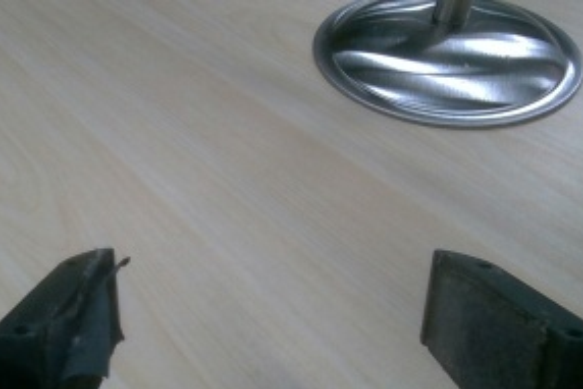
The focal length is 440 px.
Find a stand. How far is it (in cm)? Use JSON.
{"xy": [447, 62], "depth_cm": 23.9}
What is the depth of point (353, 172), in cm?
20.6
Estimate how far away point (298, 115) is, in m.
0.233
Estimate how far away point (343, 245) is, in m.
0.181
